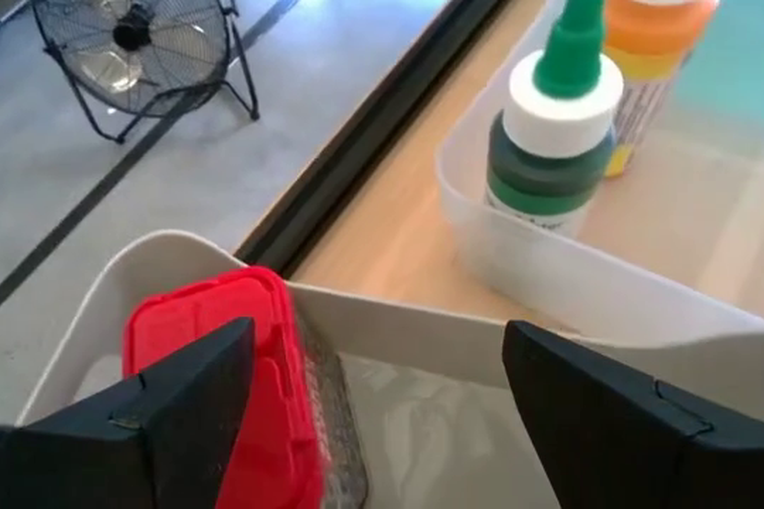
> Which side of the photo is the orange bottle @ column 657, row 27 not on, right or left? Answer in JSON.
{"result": "left"}
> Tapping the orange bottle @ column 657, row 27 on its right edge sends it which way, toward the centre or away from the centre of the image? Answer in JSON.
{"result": "toward the centre"}
